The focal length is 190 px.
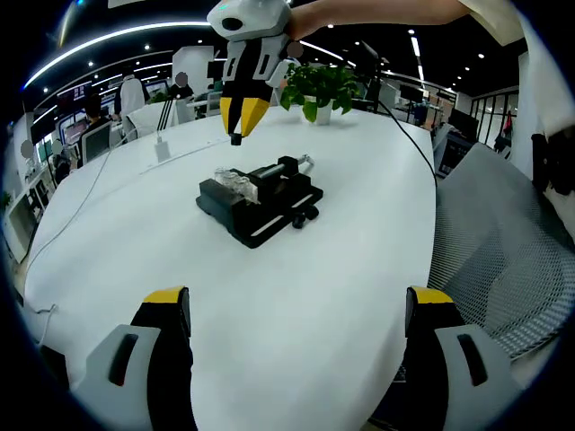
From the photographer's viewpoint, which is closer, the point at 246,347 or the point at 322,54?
the point at 246,347

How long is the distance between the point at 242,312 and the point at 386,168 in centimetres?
42.8

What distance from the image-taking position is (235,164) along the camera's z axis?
383mm

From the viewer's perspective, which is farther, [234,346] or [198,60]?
[198,60]

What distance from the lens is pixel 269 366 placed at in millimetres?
103

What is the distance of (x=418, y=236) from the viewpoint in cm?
22.4

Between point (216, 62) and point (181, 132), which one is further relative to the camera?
point (216, 62)

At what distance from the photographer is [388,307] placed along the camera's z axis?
145 mm

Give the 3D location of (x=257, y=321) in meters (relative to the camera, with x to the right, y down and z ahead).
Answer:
(-0.030, 0.093, 0.134)

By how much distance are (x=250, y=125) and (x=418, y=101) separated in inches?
189.80

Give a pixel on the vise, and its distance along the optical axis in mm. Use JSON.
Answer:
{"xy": [261, 192], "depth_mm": 220}

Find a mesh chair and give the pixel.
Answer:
(503, 260)

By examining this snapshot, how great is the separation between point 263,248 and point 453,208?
1.045ft

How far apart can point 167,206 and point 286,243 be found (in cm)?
20.0

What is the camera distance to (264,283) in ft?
0.545

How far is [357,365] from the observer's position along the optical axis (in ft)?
0.339

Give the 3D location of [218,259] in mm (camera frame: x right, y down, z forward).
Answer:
(-80, 53, 185)

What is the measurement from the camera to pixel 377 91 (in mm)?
1561

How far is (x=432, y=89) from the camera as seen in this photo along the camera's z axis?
3.496 m
